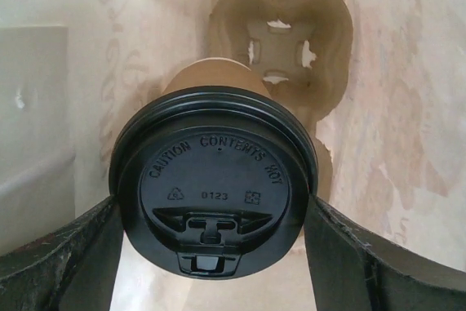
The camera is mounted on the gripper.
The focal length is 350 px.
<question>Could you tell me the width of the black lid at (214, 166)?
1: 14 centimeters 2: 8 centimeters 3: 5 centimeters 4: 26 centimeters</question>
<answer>2</answer>
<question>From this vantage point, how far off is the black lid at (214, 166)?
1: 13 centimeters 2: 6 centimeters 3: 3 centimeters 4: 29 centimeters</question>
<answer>1</answer>
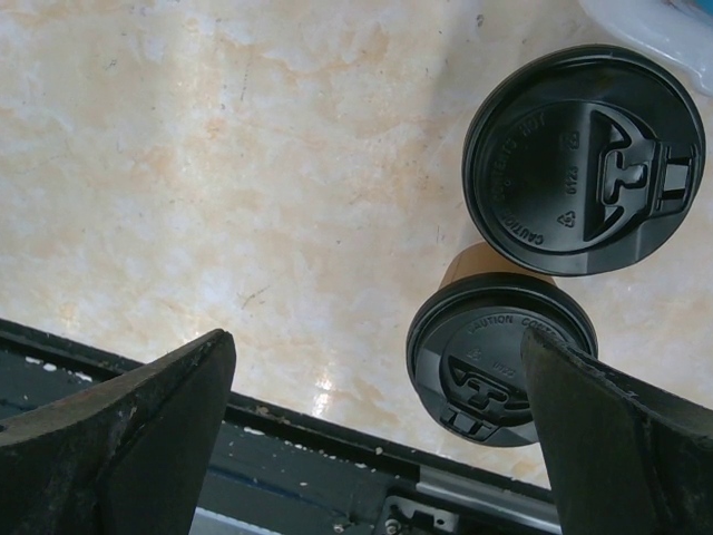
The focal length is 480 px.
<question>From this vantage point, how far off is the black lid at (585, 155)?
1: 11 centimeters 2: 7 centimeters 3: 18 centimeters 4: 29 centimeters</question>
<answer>3</answer>
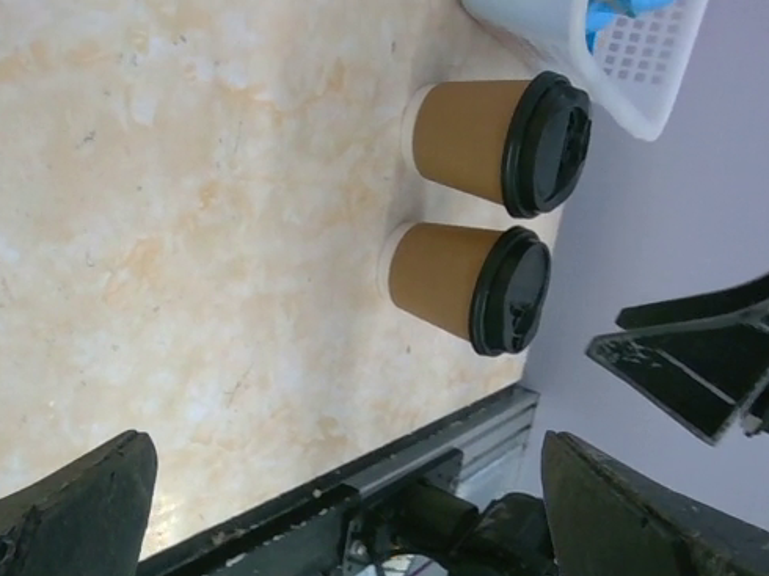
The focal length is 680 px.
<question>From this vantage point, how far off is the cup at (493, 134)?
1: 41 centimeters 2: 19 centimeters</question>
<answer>1</answer>
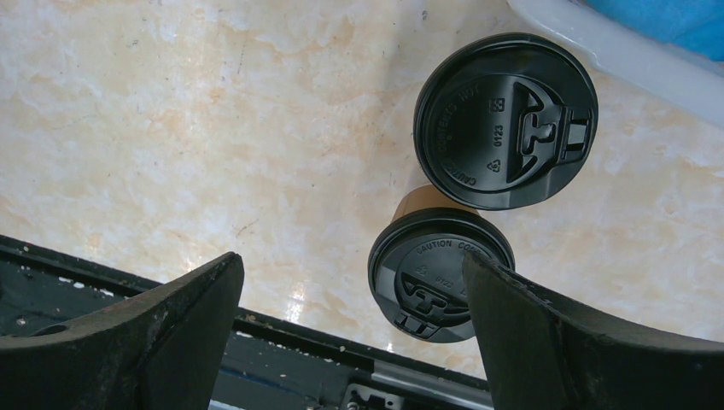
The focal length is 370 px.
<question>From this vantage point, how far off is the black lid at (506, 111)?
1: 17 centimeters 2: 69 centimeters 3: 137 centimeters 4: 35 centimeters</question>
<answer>1</answer>
